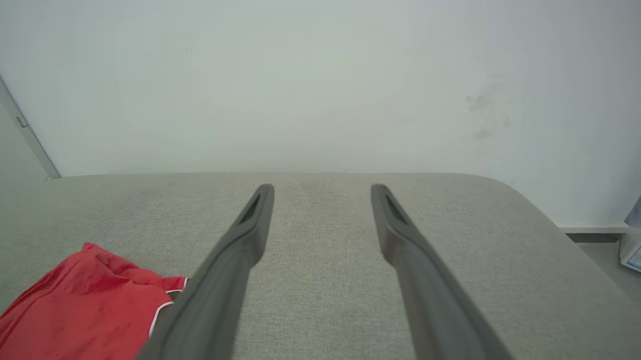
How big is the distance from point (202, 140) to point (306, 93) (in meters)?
0.35

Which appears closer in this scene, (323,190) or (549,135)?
(323,190)

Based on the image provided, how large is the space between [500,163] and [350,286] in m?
0.63

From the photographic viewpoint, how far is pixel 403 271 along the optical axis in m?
0.07

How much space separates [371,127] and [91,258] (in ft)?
1.97

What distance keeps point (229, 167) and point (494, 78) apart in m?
0.75

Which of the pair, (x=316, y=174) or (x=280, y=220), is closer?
(x=280, y=220)

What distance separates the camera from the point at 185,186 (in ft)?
1.60

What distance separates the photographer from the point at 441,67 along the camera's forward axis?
1.870 ft

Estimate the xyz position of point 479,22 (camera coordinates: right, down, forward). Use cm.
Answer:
(35.1, -33.9, 52.1)

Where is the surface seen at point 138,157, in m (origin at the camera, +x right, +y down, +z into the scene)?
(-0.595, -0.068, 0.798)

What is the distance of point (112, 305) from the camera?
227mm

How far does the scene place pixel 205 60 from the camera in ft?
2.05

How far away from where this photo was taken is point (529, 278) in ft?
0.89

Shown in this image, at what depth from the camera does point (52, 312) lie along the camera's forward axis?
0.694ft

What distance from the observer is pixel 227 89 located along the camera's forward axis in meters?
0.65

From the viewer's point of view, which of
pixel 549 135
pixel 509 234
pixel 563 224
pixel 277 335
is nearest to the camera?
pixel 277 335

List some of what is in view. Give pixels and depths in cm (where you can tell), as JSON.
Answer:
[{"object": "garment", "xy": [85, 305], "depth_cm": 22.5}, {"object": "baseboard", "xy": [596, 230]}]
